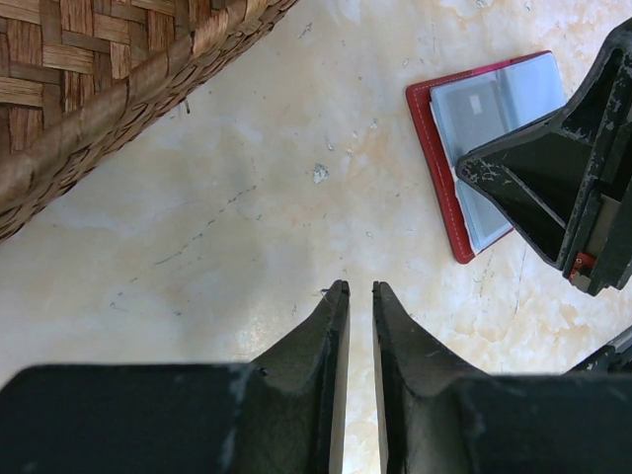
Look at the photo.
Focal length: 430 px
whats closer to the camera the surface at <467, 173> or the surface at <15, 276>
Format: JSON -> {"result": "surface at <15, 276>"}
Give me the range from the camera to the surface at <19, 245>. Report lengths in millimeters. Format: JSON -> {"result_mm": 138}
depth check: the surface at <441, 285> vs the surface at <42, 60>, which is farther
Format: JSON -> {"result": "surface at <441, 285>"}
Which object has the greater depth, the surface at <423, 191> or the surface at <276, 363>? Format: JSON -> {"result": "surface at <423, 191>"}
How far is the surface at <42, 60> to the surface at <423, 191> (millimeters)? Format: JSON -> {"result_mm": 170}
